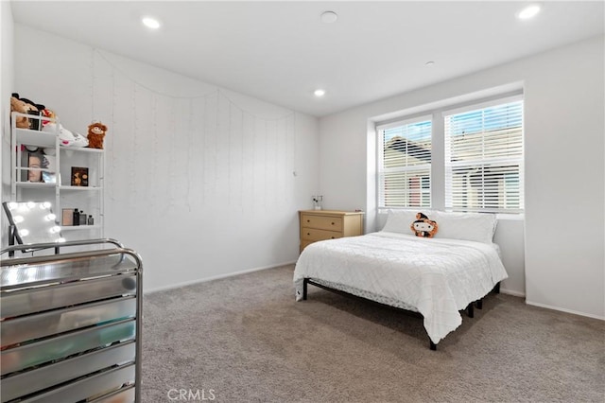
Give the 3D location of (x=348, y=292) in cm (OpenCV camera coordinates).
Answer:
(43, 85, 265)

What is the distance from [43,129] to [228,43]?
173 cm

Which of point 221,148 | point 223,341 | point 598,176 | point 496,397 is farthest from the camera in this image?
point 221,148

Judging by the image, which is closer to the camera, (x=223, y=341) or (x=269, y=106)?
(x=223, y=341)

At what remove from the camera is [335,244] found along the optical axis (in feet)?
9.69

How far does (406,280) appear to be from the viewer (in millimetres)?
2135

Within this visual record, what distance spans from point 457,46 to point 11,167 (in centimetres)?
398

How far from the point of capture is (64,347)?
917mm

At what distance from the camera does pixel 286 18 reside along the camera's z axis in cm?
236

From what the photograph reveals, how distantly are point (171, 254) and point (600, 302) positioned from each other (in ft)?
14.2

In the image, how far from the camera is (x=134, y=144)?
3.10 m

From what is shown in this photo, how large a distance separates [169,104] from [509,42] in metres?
3.60

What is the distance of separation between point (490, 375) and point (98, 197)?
354 cm

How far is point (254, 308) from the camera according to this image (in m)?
2.76

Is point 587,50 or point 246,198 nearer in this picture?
point 587,50

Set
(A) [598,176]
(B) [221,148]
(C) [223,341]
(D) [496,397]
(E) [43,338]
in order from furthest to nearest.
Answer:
(B) [221,148] → (A) [598,176] → (C) [223,341] → (D) [496,397] → (E) [43,338]

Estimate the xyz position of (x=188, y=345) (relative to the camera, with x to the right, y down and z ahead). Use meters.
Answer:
(-0.83, 1.05, 2.07)

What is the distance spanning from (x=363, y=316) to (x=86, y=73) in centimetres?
355

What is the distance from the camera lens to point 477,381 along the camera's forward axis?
65.1 inches

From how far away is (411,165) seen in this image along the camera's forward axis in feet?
13.9

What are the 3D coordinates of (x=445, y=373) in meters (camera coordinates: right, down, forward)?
(0.87, 1.05, 1.73)

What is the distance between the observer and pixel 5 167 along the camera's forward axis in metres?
2.05

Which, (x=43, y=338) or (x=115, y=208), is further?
(x=115, y=208)
